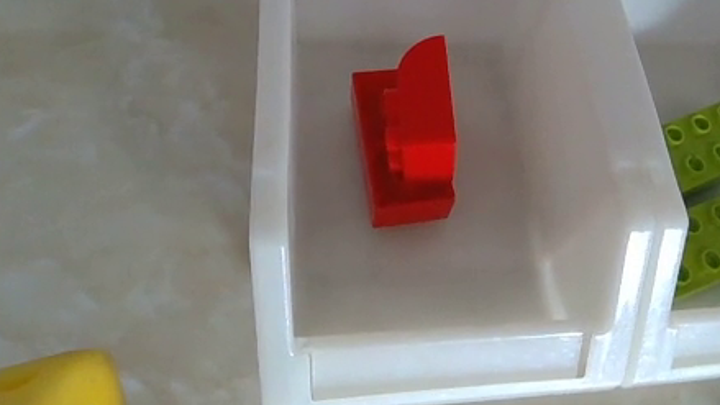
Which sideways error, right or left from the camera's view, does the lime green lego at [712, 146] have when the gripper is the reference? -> right
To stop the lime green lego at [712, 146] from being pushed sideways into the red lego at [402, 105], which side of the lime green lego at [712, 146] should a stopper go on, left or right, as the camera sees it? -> left
